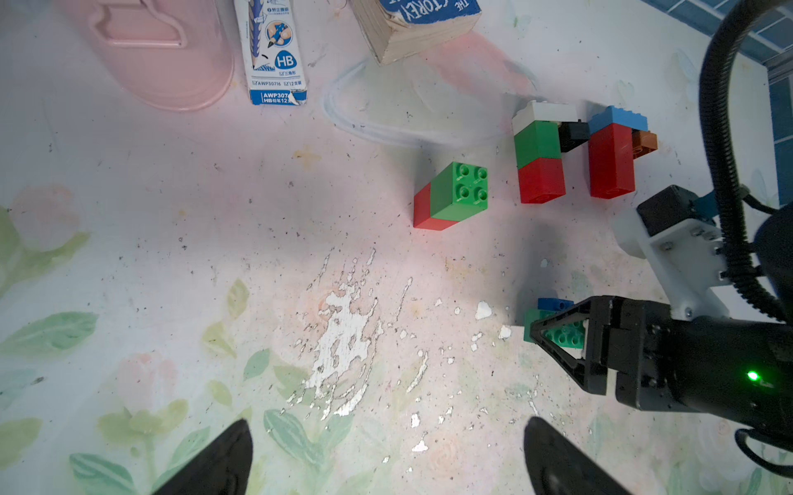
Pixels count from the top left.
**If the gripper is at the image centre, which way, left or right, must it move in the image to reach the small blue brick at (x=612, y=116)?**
right

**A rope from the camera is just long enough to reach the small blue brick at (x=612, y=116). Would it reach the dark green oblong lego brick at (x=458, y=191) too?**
yes

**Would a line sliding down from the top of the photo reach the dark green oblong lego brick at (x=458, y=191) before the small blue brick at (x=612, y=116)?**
no

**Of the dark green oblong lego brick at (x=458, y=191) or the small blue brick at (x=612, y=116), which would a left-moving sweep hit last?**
the dark green oblong lego brick

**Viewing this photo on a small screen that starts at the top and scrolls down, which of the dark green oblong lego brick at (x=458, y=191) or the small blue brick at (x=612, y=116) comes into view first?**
the small blue brick

